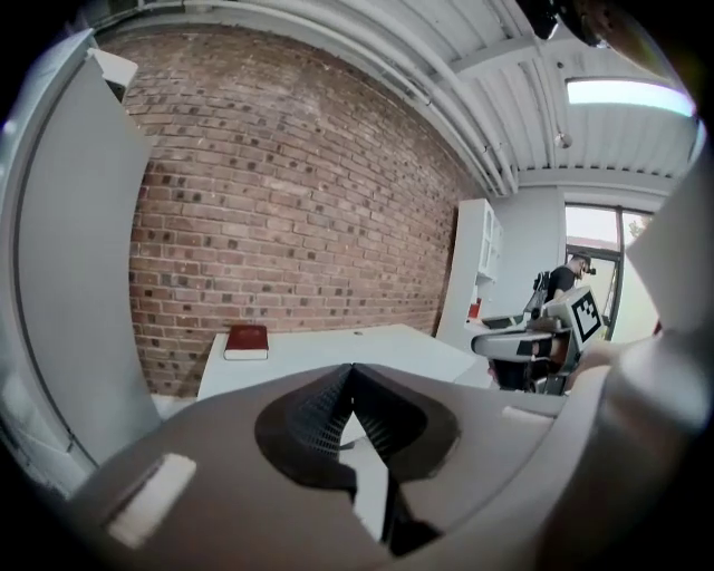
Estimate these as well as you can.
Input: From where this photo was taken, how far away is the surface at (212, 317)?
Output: 60.7cm.
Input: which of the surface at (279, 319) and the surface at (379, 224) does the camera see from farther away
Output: The surface at (379, 224).
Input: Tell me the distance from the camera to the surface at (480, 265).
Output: 129.3cm.
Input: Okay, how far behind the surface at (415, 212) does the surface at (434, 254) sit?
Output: 22.4cm.
